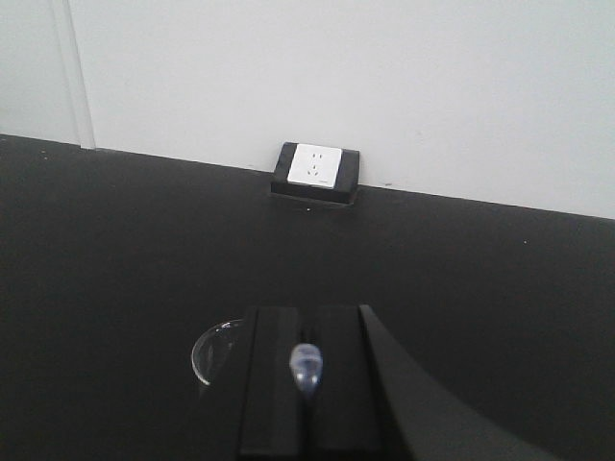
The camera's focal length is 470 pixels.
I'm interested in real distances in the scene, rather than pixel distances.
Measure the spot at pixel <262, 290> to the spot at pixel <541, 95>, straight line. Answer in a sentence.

Going straight from the spot at pixel <262, 290> to the spot at pixel <541, 95> covers 525 millimetres.

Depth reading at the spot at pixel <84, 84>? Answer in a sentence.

The spot at pixel <84, 84> has a depth from the camera of 931 millimetres.

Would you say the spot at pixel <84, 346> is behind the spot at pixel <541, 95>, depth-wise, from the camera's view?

no

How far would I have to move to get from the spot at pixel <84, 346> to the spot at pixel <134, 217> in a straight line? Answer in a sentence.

The estimated distance from the spot at pixel <134, 217> to the spot at pixel <84, 346> is 283 millimetres.

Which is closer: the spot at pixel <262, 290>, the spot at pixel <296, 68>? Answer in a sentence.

When the spot at pixel <262, 290> and the spot at pixel <296, 68> are compared by distance to the camera, the closer is the spot at pixel <262, 290>.

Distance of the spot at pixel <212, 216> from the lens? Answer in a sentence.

The camera is separated from the spot at pixel <212, 216> by 766 millimetres.

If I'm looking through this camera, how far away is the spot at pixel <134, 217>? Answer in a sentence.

The spot at pixel <134, 217> has a depth from the camera of 754 millimetres.

